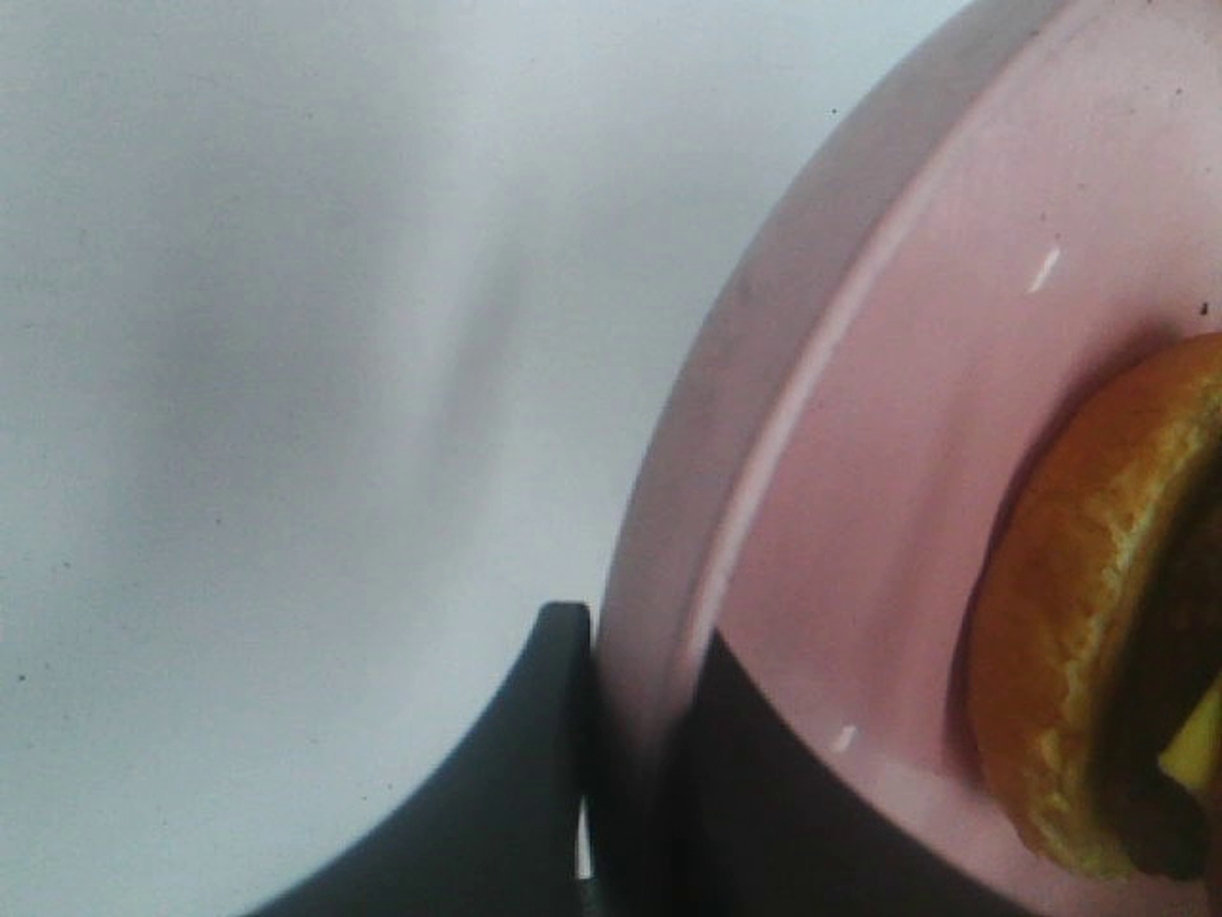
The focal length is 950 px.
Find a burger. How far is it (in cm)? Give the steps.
Location: (1098, 652)
Opposite edges: (1092, 398), (1092, 875)
Size in the image = 875 - 398 = 477 px
Real size ≈ 7.0 cm
Depth = focal length × real size / size in the image = 950 × 7.0 / 477 = 13.9 cm
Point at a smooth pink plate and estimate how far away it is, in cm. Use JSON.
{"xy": [841, 480], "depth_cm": 12.9}
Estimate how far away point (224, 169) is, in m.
0.203
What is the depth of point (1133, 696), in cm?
13.7
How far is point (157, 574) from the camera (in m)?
0.196
